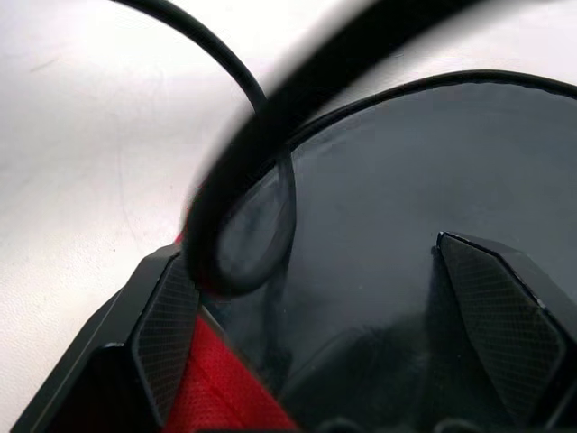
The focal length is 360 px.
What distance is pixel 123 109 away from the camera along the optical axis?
16.6 centimetres

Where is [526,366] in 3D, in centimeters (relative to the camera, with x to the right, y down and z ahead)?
(4.5, 2.8, 6.5)

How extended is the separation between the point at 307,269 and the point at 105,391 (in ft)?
0.190

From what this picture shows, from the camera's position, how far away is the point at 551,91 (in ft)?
0.442

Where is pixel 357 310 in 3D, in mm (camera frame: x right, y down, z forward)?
(20, 26, 97)

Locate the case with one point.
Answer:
(423,207)

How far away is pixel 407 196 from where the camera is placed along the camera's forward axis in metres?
0.113

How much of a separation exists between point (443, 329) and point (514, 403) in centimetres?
2.6

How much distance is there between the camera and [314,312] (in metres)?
0.097

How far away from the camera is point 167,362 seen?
7.2 cm

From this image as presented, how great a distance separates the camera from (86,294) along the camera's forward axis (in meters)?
0.115

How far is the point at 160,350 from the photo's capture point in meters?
0.069

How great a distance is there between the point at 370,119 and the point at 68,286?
0.119 m

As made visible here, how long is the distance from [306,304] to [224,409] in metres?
0.033

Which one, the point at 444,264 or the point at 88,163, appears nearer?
the point at 444,264

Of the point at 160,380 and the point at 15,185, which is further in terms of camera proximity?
the point at 15,185

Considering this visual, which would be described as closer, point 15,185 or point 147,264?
point 147,264

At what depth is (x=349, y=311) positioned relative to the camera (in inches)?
3.80
